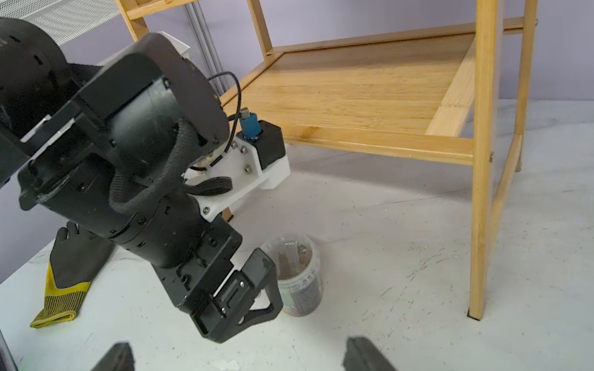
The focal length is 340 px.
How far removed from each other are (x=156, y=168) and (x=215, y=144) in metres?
0.034

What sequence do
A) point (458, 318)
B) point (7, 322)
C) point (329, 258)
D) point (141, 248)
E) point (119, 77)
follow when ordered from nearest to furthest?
point (119, 77) < point (141, 248) < point (458, 318) < point (329, 258) < point (7, 322)

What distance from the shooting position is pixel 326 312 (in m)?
0.394

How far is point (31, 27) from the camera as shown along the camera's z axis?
175 millimetres

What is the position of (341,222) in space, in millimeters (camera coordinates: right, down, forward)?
(57, 46, 485)

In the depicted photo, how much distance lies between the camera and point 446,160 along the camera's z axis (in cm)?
26.3

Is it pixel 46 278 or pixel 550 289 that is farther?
pixel 46 278

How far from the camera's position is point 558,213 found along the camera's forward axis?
42.6 centimetres

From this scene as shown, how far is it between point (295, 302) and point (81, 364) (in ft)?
0.961

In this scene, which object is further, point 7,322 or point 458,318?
point 7,322

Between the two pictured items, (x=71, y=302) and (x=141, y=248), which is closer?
(x=141, y=248)

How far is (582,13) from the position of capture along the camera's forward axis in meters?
0.516

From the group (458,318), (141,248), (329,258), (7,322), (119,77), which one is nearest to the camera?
(119,77)

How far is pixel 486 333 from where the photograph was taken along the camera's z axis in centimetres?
34.9

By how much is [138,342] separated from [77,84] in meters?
0.336

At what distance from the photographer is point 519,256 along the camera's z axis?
398 millimetres

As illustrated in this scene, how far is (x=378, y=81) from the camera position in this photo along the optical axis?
38.1 centimetres

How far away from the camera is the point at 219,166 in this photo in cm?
26.3

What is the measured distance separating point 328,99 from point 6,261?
71.5 centimetres

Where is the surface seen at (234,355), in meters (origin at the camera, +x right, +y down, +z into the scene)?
(-0.072, 0.175, 0.378)

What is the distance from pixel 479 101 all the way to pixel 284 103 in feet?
0.732

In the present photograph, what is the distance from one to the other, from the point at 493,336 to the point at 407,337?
0.070m

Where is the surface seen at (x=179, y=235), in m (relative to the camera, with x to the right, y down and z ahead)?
(-0.086, 0.034, 0.234)
